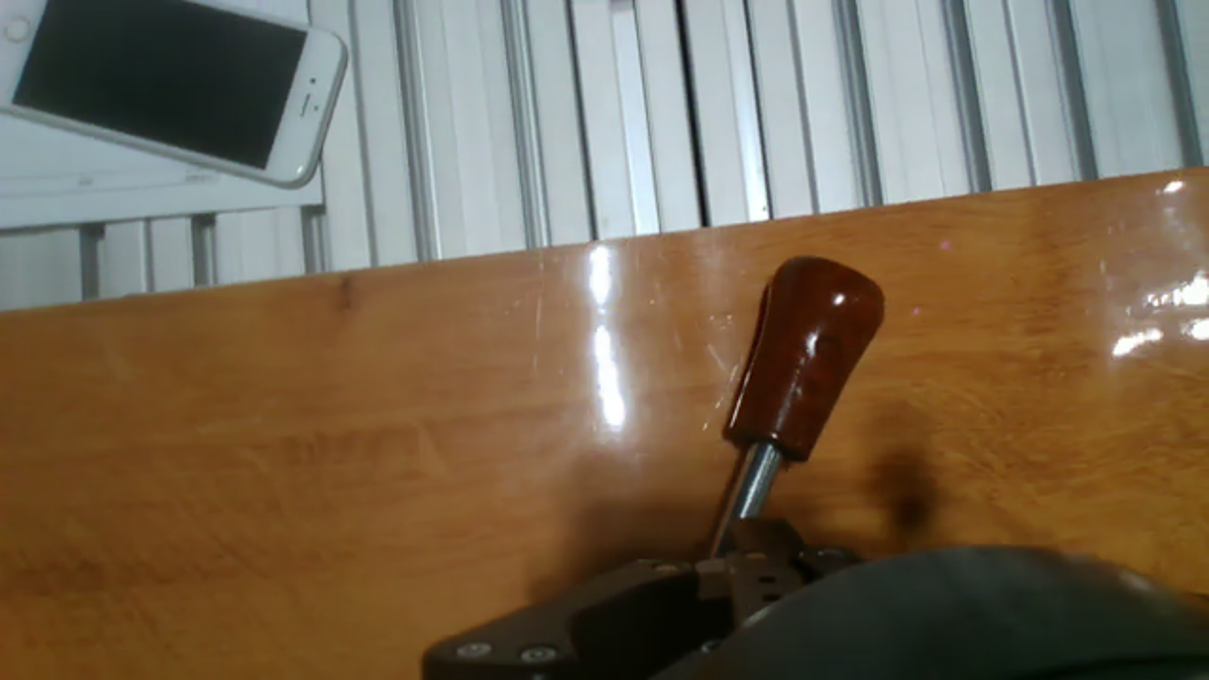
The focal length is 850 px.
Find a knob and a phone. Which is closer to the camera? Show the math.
Knob: at (807, 356), depth ≈ 30.3 cm
Phone: at (170, 80), depth ≈ 34.9 cm
Depths: 30.3 < 34.9
Closer: knob
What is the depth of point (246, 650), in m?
0.329
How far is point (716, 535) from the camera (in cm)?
32.0
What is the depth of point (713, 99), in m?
0.357
